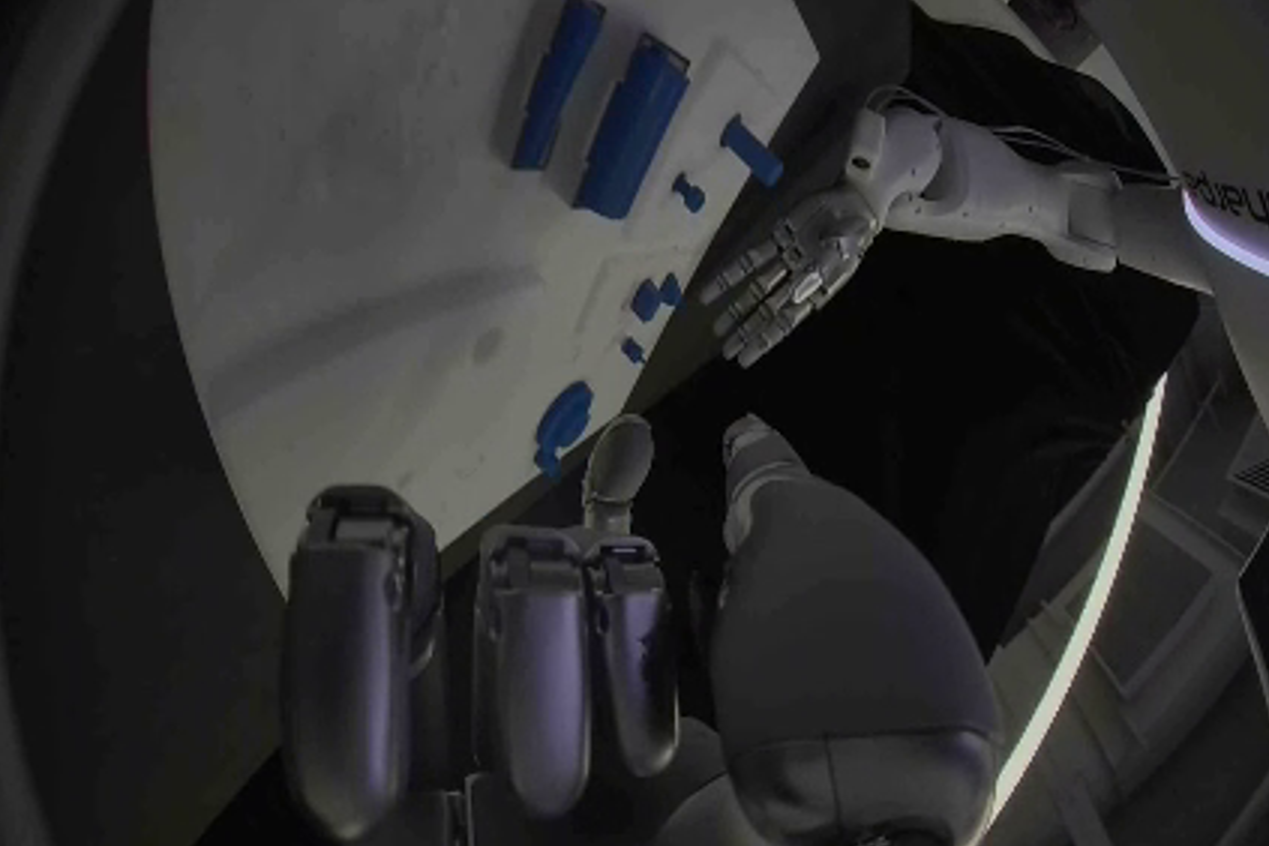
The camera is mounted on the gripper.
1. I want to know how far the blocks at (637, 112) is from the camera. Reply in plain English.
The distance between the lens and the blocks at (637, 112) is 5.2 in.
